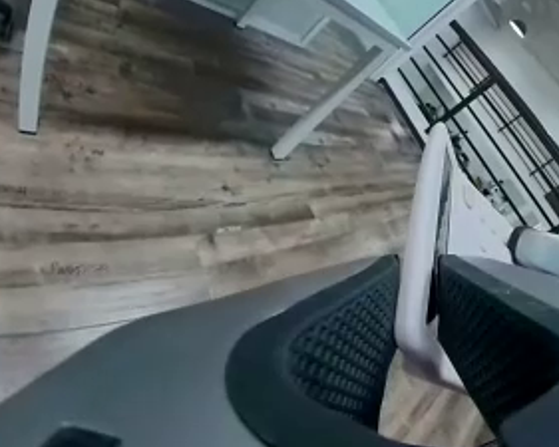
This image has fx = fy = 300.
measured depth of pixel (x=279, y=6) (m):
1.6
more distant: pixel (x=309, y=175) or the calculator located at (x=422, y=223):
pixel (x=309, y=175)
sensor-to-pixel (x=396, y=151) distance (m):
2.2
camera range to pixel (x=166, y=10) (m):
1.4
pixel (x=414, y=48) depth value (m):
2.3
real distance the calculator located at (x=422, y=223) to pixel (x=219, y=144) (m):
1.2
